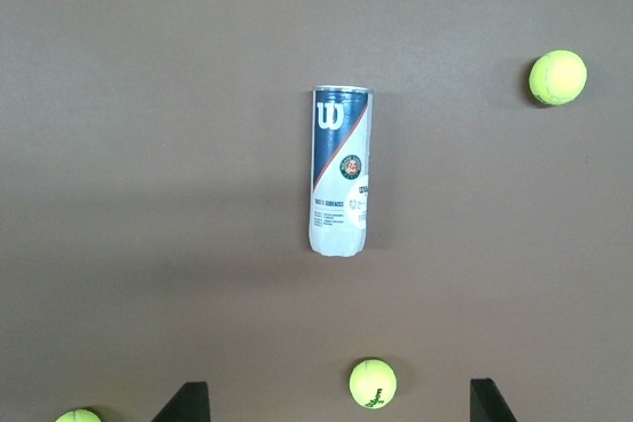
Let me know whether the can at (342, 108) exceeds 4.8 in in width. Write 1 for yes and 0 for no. 0
